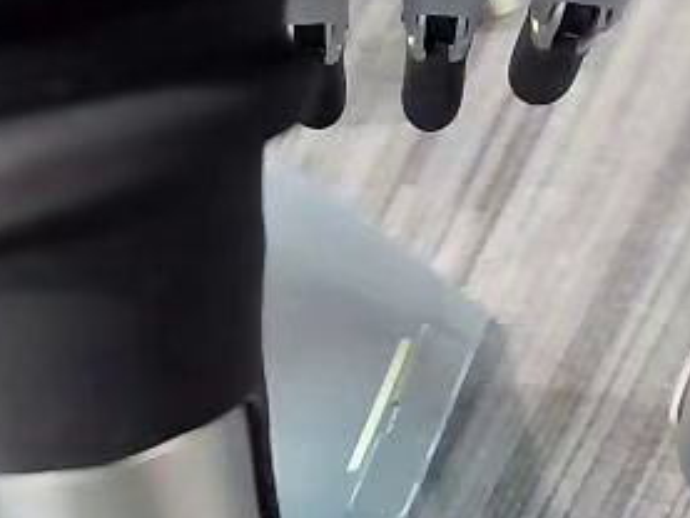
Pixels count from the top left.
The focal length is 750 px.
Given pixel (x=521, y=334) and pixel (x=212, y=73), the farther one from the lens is pixel (x=521, y=334).
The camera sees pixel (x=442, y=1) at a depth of 13.8 cm.
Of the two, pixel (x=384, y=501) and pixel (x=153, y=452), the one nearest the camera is pixel (x=153, y=452).
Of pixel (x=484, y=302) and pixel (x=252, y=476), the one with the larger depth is pixel (x=484, y=302).
